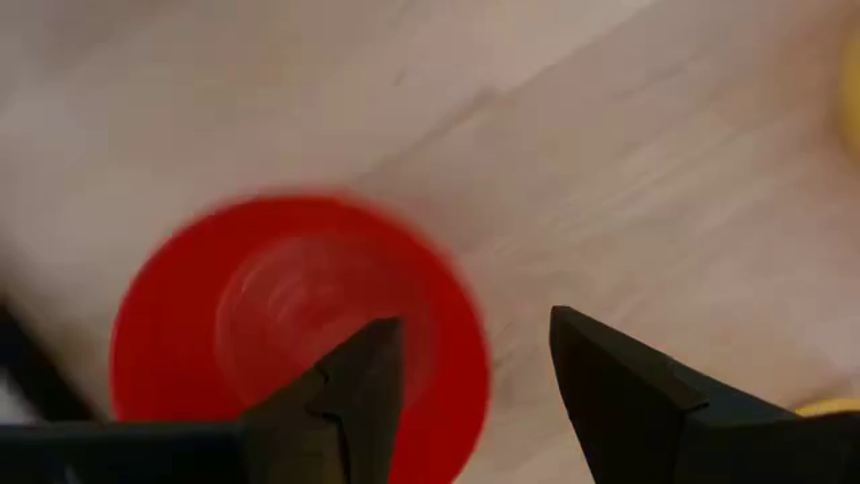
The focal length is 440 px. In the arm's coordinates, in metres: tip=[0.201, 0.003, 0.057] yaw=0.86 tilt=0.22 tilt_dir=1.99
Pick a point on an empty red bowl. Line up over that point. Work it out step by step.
Empty red bowl: at (290, 323)
Spot straight below the gripper: (445, 273)
Gap right in the picture ~ -0.060 m
Gap up in the picture ~ -0.018 m
Picture right, in the arm's axes = (cos(yaw), sin(yaw)) = (cos(0.86), sin(0.86)) = (0.652, 0.758)
Picture up, in the arm's axes = (-sin(yaw), cos(yaw)) = (-0.758, 0.652)
Move = gap right * picture right + gap up * picture up = -0.060 * (0.652, 0.758) + (-0.018) * (-0.758, 0.652) = (-0.025, -0.057) m
Goal = tip + move = (0.201, 0.003) + (-0.025, -0.057) = (0.176, -0.054) m
Length of the move = sqrt((-0.025)**2 + (-0.057)**2) = 0.062 m
Lined up already (within 0.02 m)? 0.062 >= 0.02, so no
